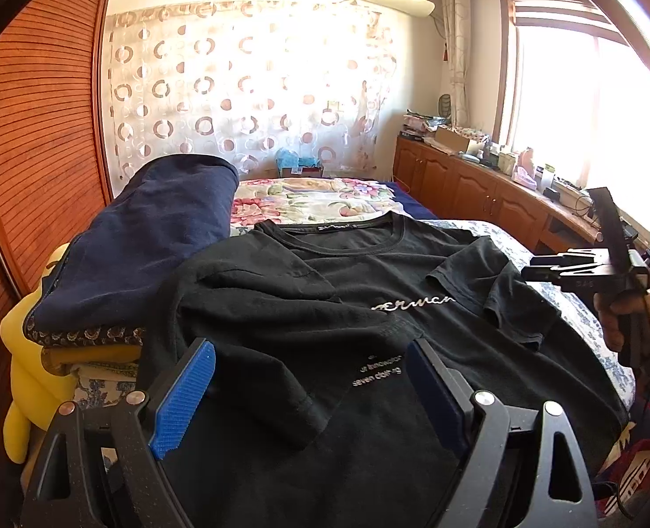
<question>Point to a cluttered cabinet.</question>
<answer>(491,182)</answer>
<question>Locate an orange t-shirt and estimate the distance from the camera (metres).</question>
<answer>There isn't an orange t-shirt in this view.</answer>
